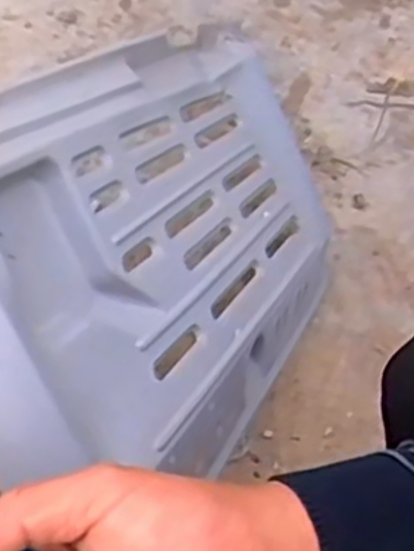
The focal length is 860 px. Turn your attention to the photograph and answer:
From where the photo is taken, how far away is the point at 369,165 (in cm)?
97.9

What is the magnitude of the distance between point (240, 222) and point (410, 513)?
367 millimetres

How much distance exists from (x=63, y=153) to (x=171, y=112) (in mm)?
183

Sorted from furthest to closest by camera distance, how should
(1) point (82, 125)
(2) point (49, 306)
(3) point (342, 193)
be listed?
(3) point (342, 193)
(1) point (82, 125)
(2) point (49, 306)

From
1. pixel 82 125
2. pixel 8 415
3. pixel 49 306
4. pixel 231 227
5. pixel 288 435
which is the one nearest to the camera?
pixel 8 415

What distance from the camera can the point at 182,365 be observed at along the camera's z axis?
544 mm

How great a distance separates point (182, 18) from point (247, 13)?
0.079 metres

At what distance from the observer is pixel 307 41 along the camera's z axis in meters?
1.040

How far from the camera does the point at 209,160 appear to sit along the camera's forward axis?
70.3 centimetres

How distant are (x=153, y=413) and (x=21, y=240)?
0.126 metres

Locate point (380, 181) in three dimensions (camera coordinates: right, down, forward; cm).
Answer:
(19.8, -10.7, 97.4)

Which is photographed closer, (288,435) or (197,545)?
(197,545)

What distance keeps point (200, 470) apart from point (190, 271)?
13.4 centimetres

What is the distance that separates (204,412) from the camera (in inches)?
21.52

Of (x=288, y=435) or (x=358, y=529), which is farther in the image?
(x=288, y=435)

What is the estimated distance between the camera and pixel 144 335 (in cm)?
53.0

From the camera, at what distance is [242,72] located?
30.88 inches

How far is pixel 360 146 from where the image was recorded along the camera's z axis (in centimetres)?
98.7

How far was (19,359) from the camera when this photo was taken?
426 millimetres

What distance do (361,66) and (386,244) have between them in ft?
0.796

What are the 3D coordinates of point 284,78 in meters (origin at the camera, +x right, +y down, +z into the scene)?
(0.091, -0.231, 1.010)

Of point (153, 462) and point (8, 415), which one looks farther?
point (153, 462)

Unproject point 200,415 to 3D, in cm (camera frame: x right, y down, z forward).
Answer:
(-0.4, 8.8, 53.8)
